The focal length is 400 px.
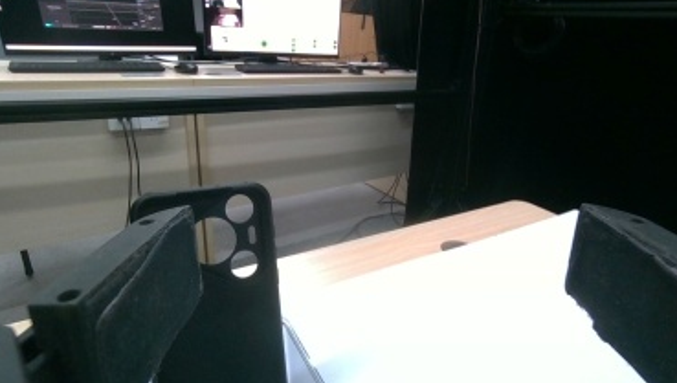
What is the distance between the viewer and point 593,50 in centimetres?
123.6

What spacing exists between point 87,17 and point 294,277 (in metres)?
1.442

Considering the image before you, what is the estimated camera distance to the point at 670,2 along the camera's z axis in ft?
3.426

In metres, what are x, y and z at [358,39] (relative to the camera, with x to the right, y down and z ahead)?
(0.118, -0.886, 2.323)

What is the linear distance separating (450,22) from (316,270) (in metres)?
1.206

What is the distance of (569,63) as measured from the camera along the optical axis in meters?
1.305

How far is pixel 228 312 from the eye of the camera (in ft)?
0.796

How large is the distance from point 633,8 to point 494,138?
58.3cm

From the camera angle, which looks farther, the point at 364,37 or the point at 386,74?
the point at 364,37

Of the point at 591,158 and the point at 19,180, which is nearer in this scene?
the point at 19,180

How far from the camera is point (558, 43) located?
1.332 m

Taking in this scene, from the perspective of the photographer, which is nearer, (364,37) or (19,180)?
(19,180)

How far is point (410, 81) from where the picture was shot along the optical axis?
174.3 centimetres

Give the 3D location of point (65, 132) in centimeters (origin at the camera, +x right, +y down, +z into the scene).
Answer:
(-80.2, -17.2, 117.2)

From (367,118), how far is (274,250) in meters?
1.667

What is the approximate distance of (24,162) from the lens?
1141mm

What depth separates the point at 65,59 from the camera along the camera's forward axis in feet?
4.699

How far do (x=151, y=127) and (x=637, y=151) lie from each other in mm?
1495

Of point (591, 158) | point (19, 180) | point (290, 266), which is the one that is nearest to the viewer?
point (290, 266)

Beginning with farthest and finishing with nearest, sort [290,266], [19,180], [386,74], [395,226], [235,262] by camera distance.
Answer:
[395,226] > [386,74] > [19,180] > [290,266] > [235,262]

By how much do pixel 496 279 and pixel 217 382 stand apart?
33.0cm

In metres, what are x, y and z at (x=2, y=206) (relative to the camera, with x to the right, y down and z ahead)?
(-0.964, 0.043, 1.147)

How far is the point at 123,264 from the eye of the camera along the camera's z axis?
6.8 centimetres
